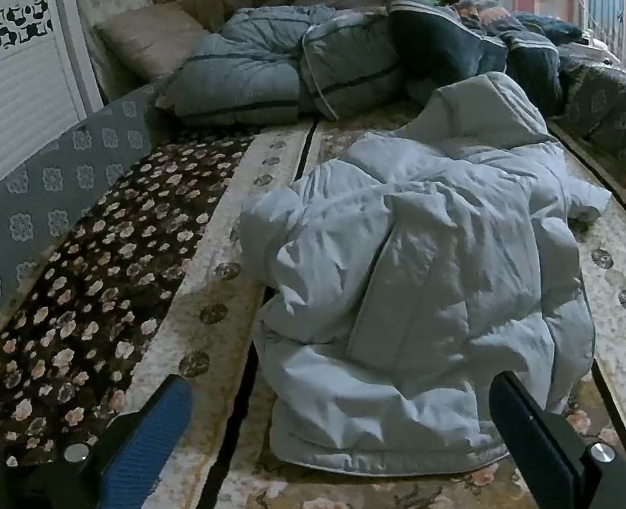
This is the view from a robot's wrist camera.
I need to know which of the surface at [450, 3] and the surface at [383, 292] is farther from the camera.
Answer: As for the surface at [450, 3] and the surface at [383, 292], the farther away is the surface at [450, 3].
Estimate depth: the surface at [309, 332].
Answer: From where the picture was taken, the surface at [309, 332] is about 29.7 centimeters away.
Verify: the pillow at [151, 39] has smaller depth from the camera than the pale blue puffer jacket at [421, 277].
Answer: no
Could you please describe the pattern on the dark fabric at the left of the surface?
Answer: Pale flowers on a dark background
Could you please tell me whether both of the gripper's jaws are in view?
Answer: Yes, both are visible
Which has more distance from the camera: the surface at [494, 371] or the surface at [78, 187]?
Answer: In this photo, of the surface at [78, 187] and the surface at [494, 371], the more distant one is the surface at [78, 187].
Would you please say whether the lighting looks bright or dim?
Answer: Rather dim
